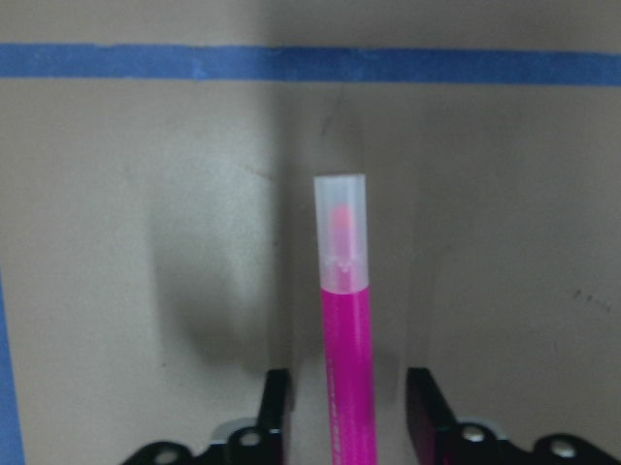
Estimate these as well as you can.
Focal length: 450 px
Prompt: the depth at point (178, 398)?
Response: roughly 15.9 centimeters

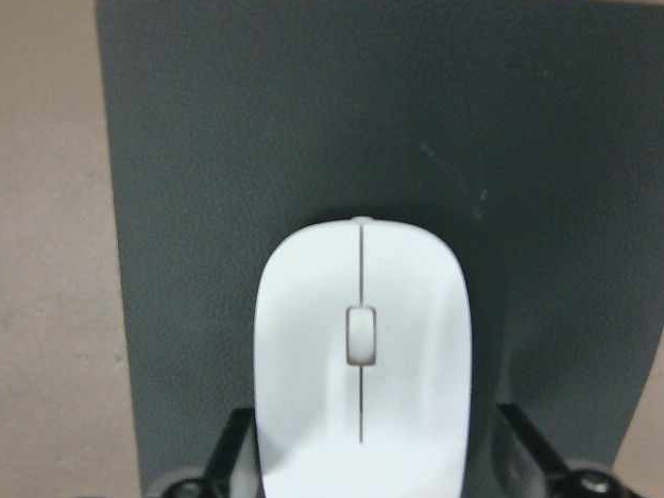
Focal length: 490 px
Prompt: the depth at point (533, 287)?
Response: roughly 14.6 centimeters

